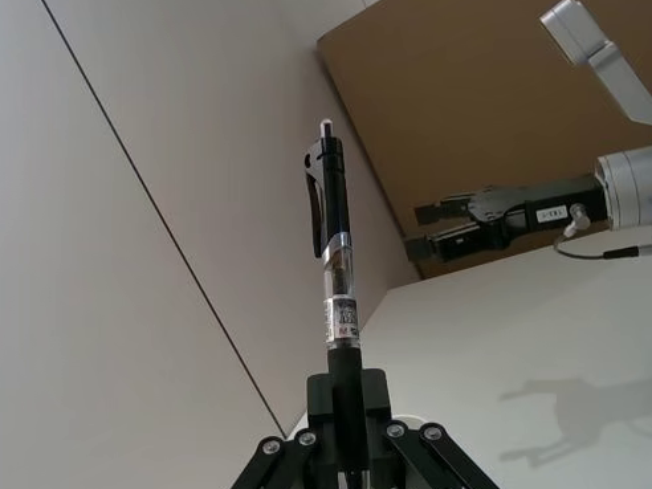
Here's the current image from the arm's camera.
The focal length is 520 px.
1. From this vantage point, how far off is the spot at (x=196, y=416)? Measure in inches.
23.4 in
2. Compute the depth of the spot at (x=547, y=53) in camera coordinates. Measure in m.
0.879 m
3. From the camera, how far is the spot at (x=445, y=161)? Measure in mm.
1028 mm
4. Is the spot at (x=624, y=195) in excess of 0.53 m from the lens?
no
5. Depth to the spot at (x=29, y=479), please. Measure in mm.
439 mm
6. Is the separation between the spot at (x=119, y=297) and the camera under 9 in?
no
